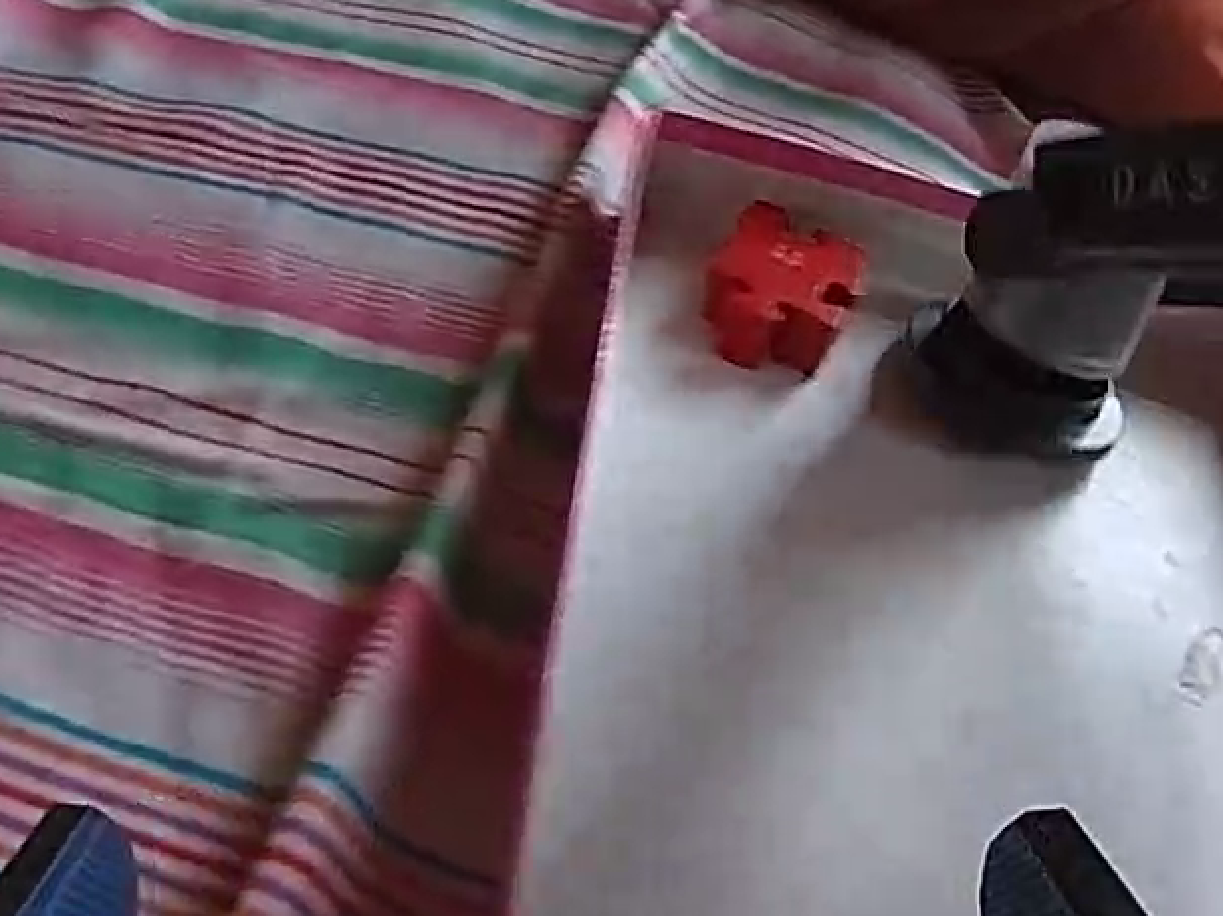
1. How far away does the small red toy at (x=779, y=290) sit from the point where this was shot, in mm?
about 272 mm
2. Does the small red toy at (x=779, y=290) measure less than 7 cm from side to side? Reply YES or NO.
YES
